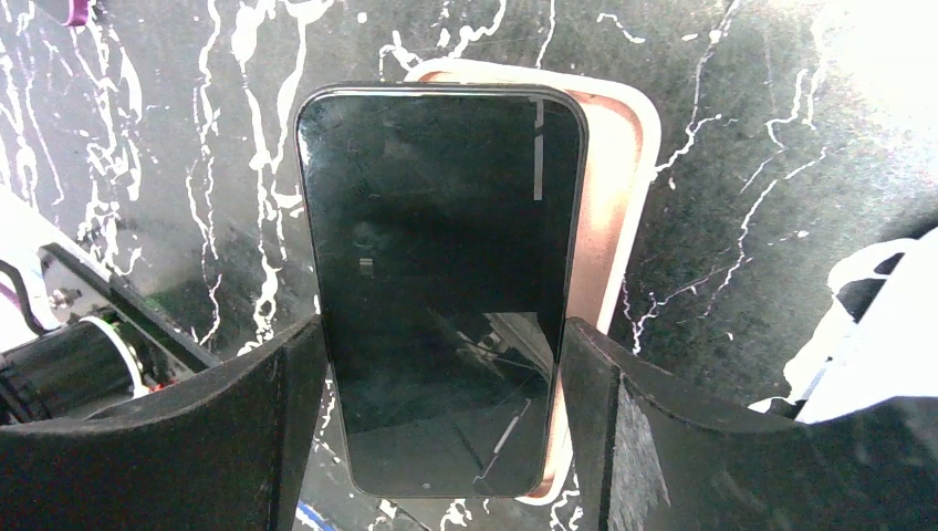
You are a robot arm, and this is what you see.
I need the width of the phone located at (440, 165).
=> 0.069 metres
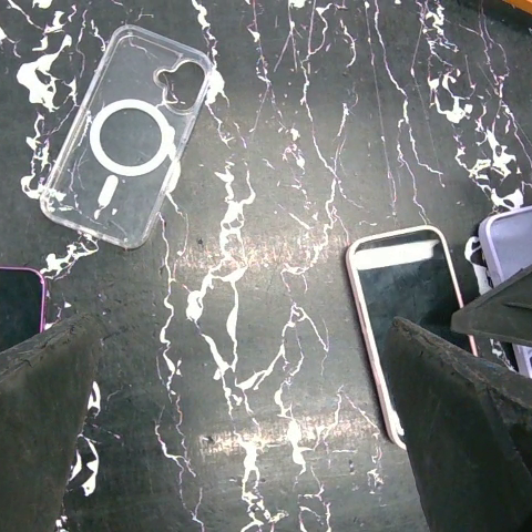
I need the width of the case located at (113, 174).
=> 0.077 metres
